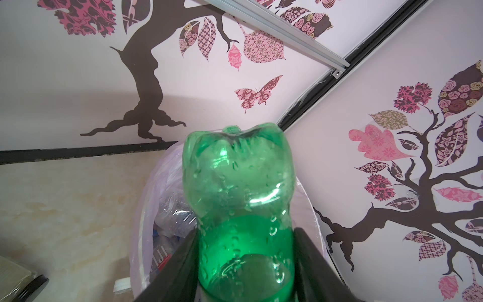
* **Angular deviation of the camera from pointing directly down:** 46°
